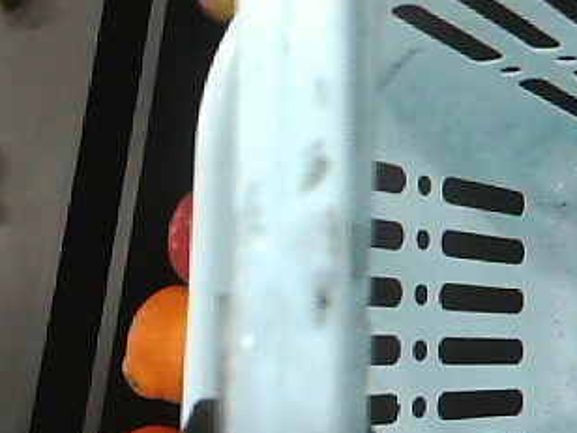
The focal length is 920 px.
depth at point (341, 383) = 8 cm
depth at point (317, 340) = 8 cm
depth at point (416, 370) = 29 cm
depth at point (242, 141) = 9 cm
depth at point (383, 107) = 27 cm
depth at point (266, 152) = 9 cm
depth of point (422, 102) = 27 cm
real distance point (422, 102) to point (416, 370) = 8 cm
